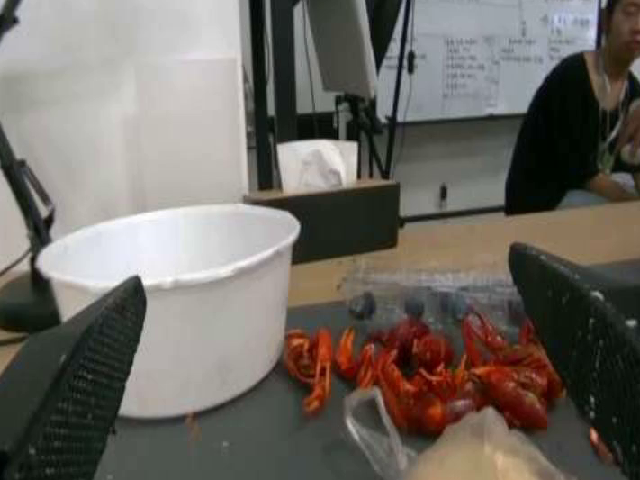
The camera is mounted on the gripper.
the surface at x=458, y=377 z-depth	13.1 inches
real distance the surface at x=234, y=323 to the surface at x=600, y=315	10.5 inches
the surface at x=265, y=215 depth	18.2 inches
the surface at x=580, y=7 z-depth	107.4 inches
